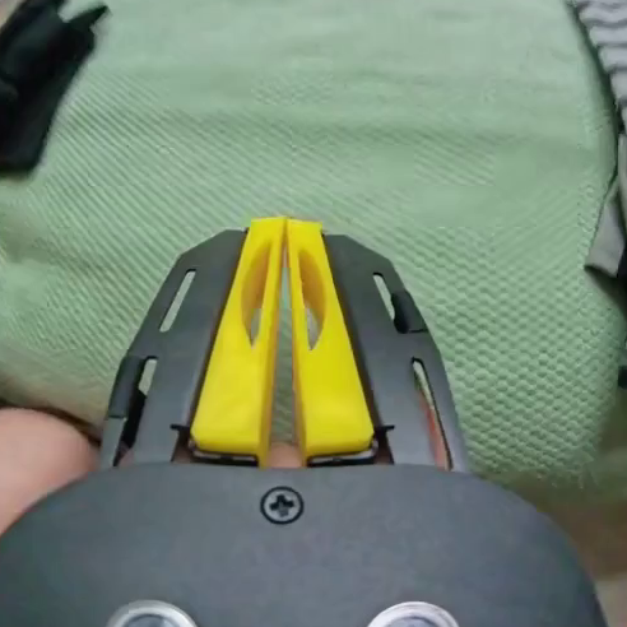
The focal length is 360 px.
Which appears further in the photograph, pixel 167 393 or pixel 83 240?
pixel 83 240

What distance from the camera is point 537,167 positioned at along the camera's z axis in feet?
0.671

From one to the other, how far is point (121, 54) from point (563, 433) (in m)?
0.454

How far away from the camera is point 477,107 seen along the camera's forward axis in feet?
0.702

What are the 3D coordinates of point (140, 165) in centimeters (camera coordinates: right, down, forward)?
(-13.0, -10.6, 22.9)

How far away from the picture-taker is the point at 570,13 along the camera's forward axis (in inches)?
8.56

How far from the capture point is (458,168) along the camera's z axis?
0.695 feet

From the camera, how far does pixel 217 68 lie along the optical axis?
0.765 feet

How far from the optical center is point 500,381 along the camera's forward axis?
198 millimetres

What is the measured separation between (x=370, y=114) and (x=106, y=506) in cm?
25.6

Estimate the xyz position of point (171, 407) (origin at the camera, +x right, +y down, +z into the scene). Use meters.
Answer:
(-0.028, 0.019, 0.067)

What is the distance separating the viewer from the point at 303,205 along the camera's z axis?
218mm

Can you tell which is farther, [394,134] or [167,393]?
[394,134]

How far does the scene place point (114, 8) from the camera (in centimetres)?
24.5

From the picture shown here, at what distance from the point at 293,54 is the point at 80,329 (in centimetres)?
27.0

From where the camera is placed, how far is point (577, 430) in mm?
188

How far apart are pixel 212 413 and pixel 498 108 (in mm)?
270

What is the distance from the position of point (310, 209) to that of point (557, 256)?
0.540 ft

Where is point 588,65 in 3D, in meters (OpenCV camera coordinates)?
(0.254, -0.202, 0.209)

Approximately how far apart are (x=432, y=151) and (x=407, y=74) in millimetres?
71

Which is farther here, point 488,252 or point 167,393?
point 488,252
